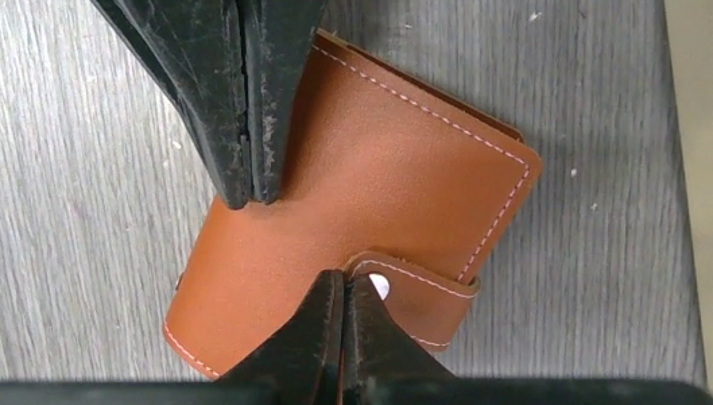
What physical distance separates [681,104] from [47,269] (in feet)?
0.662

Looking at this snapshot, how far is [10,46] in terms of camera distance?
182 millimetres

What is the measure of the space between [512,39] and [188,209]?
0.111 metres

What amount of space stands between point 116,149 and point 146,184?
1.4 centimetres

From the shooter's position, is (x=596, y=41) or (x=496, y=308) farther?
(x=496, y=308)

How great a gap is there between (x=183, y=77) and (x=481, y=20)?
0.290 ft

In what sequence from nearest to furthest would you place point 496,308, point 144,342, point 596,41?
point 596,41 → point 496,308 → point 144,342

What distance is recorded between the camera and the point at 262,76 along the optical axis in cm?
11.8

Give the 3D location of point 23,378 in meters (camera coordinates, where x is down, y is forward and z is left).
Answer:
(0.065, 0.213, 0.124)

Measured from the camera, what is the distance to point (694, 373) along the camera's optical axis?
0.576 ft

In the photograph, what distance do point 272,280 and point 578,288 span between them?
9.1cm

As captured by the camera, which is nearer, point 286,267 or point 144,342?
point 286,267

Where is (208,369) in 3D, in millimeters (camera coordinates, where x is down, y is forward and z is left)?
(51, 176, 45)

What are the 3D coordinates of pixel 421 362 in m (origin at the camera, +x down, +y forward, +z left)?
(0.024, 0.087, -0.010)

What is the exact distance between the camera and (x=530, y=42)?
160mm

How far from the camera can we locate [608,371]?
17.9 cm

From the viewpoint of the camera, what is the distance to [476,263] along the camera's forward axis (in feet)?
0.493

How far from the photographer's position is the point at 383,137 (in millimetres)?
148

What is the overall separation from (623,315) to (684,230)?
0.030 metres

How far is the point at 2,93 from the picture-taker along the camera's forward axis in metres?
0.187

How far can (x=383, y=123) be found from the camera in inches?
5.79

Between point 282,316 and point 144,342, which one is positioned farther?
point 144,342

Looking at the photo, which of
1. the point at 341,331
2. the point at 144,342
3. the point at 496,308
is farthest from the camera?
the point at 144,342
